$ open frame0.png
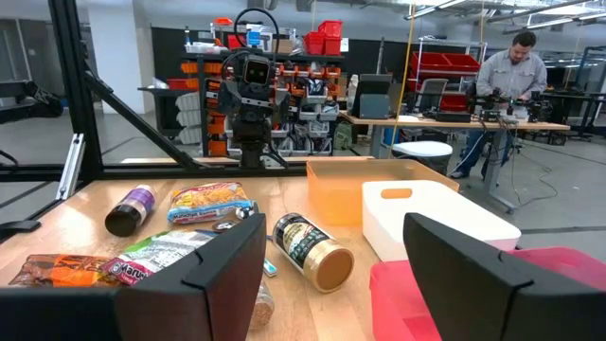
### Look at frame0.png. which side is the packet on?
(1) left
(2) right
1

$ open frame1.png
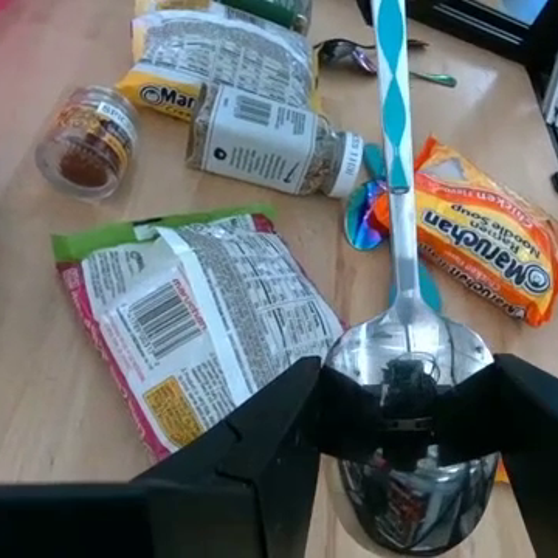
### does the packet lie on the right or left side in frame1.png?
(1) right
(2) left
2

